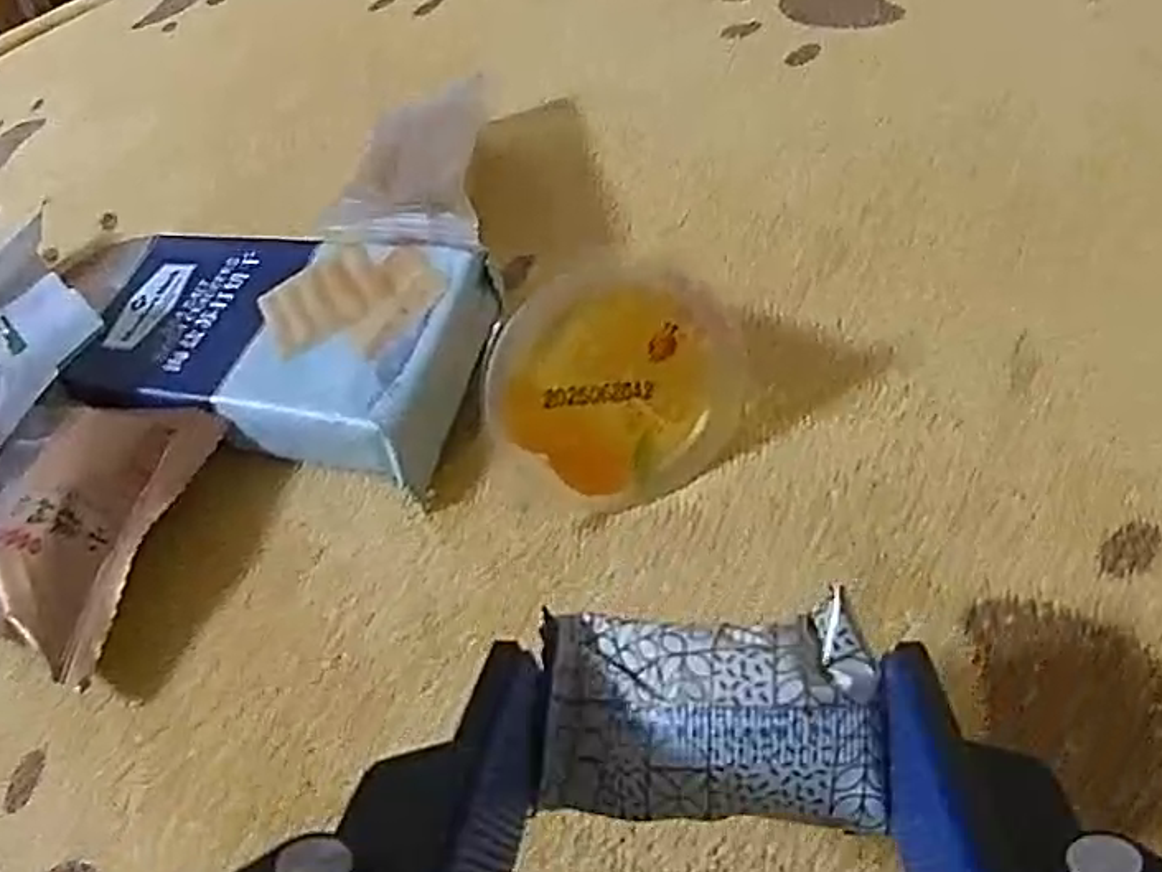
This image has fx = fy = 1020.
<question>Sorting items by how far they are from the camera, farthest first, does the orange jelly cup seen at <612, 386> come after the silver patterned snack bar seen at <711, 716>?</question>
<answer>no</answer>
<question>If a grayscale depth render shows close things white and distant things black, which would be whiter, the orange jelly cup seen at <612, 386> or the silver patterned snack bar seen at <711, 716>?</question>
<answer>the silver patterned snack bar</answer>
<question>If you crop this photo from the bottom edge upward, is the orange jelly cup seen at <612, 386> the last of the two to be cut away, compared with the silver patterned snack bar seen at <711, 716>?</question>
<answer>yes</answer>
